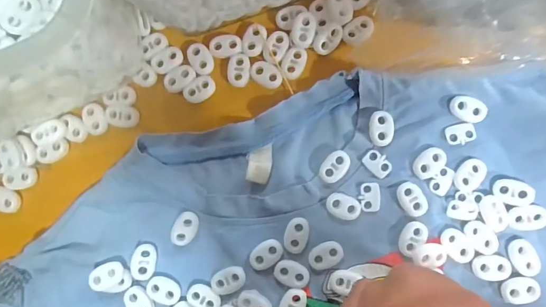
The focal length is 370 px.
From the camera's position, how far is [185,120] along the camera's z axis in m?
0.257

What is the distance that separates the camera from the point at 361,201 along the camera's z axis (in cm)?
23.8

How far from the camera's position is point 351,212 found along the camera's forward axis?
0.773 ft

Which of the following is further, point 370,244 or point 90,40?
point 370,244

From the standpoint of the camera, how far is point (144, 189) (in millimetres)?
252

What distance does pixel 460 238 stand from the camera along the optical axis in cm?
22.9

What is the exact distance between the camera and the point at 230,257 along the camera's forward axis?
0.248 meters

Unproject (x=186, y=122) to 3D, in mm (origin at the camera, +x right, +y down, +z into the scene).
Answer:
(-58, -21, 257)

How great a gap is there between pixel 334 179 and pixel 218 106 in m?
0.092

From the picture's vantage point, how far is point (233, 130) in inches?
9.86

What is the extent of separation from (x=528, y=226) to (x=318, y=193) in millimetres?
130

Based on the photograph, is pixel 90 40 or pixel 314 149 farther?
pixel 314 149

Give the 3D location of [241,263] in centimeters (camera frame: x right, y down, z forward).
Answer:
(-2.0, 7.1, 24.5)

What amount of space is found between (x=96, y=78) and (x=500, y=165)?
0.834 ft

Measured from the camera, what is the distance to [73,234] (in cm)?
25.2

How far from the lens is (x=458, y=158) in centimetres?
23.5

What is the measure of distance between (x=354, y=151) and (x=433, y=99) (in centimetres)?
6.1

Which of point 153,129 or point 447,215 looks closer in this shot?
point 447,215

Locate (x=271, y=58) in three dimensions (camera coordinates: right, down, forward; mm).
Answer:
(-1, -63, 246)

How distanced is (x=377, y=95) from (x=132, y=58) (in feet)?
0.513

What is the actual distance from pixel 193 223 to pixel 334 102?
121mm
